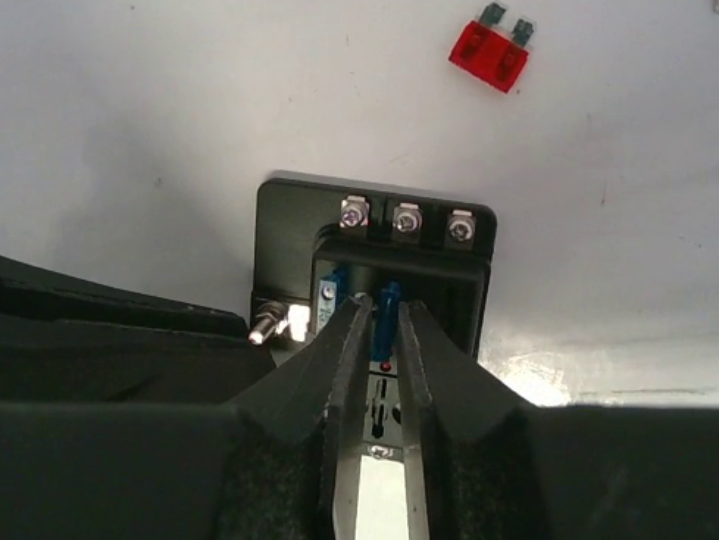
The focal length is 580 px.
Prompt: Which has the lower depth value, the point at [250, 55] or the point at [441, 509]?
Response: The point at [441, 509]

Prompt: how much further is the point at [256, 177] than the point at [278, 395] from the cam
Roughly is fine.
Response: Approx. 9 cm

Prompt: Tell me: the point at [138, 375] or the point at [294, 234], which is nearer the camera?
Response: The point at [138, 375]

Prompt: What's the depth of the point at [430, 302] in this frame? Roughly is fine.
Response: Approx. 16 cm

